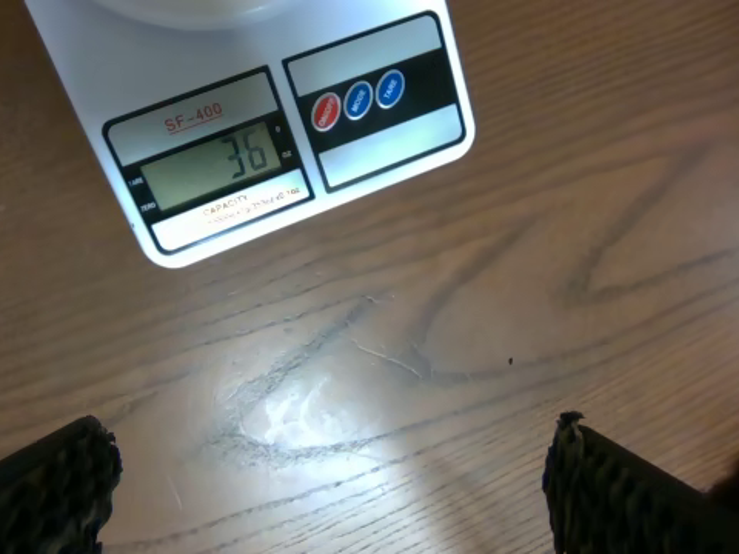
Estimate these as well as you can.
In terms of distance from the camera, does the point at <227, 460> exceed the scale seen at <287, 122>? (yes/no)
yes
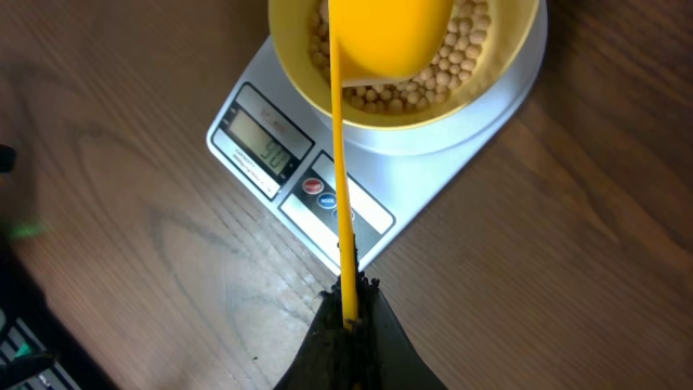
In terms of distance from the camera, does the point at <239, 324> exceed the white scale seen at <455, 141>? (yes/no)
yes
